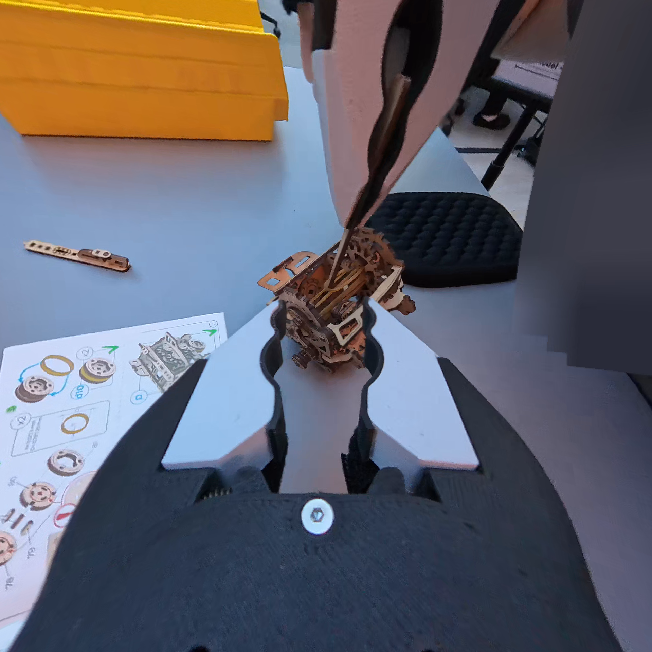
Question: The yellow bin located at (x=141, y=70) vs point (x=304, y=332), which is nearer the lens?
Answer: That's point (x=304, y=332).

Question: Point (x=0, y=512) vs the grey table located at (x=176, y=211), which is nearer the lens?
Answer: That's point (x=0, y=512).

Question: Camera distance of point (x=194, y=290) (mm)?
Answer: 231 mm from the camera.

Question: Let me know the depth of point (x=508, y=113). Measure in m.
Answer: Point (x=508, y=113) sits about 2.261 m away.

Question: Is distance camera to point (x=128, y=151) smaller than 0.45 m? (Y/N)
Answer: Y

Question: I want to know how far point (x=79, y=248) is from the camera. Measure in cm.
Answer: Looks like 23.3 cm.

